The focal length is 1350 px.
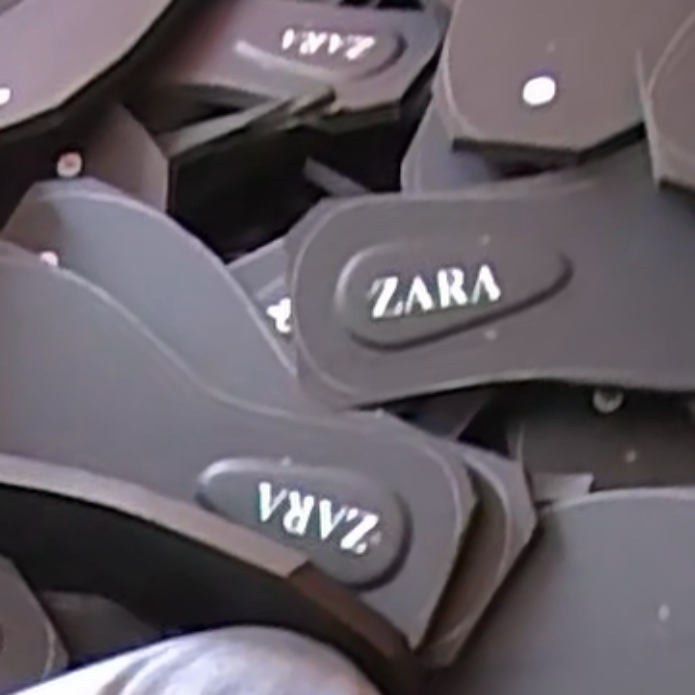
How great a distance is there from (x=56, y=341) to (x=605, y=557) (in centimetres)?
21.9

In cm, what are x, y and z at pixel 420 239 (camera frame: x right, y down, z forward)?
(2.6, -3.7, 48.1)

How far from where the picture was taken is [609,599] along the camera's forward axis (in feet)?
1.44

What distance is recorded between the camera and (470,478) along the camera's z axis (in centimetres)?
45.6

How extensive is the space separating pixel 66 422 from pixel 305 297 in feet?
0.34

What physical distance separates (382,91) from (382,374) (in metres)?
0.14

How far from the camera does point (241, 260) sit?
21.62 inches

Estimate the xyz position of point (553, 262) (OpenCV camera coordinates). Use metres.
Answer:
(0.070, -0.028, 0.465)

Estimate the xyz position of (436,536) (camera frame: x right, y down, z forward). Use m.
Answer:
(0.029, 0.063, 0.447)

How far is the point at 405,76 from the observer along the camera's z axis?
0.55 metres

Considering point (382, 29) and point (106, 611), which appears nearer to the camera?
point (106, 611)

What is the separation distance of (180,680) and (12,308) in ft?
0.63

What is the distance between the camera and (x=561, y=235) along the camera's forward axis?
0.47 meters

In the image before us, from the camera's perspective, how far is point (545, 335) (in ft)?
1.52

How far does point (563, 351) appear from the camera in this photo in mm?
458

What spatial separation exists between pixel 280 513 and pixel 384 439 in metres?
0.04

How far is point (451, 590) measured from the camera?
44.5 cm

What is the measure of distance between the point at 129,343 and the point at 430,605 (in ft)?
0.49

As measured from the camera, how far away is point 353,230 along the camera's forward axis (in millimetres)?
485

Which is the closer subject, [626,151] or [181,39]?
[626,151]
